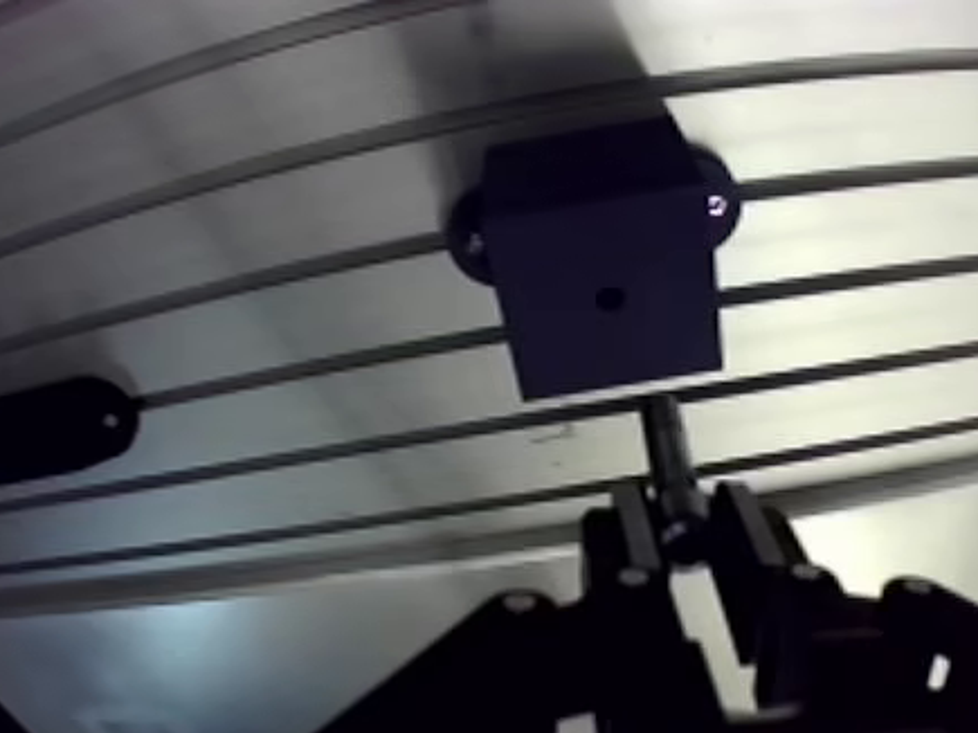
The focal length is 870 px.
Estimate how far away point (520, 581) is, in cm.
46.7
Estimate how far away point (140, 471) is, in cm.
42.5
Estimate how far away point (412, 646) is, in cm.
50.4
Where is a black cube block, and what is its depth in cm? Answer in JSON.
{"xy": [603, 270], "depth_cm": 28.1}
